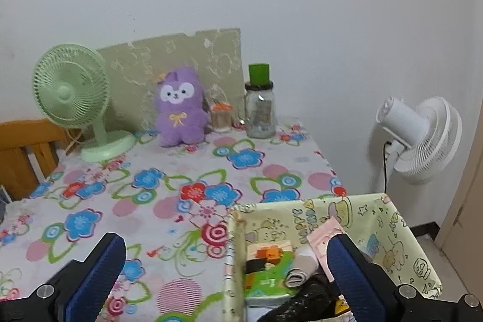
(1) in terms of distance from the camera, is the white fan farther or closer than the rolled cloth @ (300, 276)?
Options: closer | farther
Solution: farther
(2) If the robot picked up the green pack, which horizontal direction would it need to carry it to reach the white fan?
Options: left | right
Solution: right
(3) When the green pack is the comparison point, does the purple plush toy sit farther from the camera or closer to it?
Options: closer | farther
Solution: farther
(4) The green pack doesn't move. Which way, right or left, does the purple plush toy need to travel in the image to reach it?
Options: left | right
Solution: right
(5) which way does the rolled cloth @ (300, 276) need to move to get to the purple plush toy? left or right?
Options: right | left
Solution: left
(6) Which vertical direction in the image is the purple plush toy from the green pack? Answer up or down.
Options: down | up
Solution: up
(7) Given the rolled cloth @ (300, 276), is the white fan down or up from it in the picture?
Options: up | down
Solution: up
(8) Would the robot find the purple plush toy too wide for its fingers, which open to 0.057 m?
Options: Yes | No
Solution: Yes
